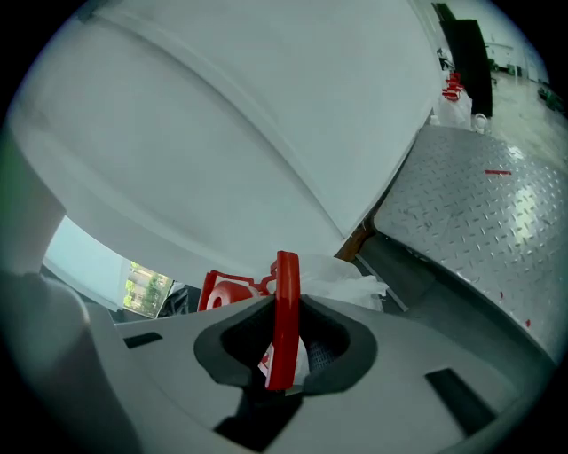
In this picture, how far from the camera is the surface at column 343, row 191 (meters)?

0.351m.

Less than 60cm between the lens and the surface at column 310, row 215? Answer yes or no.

Yes.

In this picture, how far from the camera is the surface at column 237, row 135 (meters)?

0.194m.

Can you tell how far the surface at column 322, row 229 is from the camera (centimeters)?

38.9cm.

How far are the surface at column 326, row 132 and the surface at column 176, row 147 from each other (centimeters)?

29.4cm.

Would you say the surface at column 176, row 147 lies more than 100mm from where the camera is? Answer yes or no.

Yes.

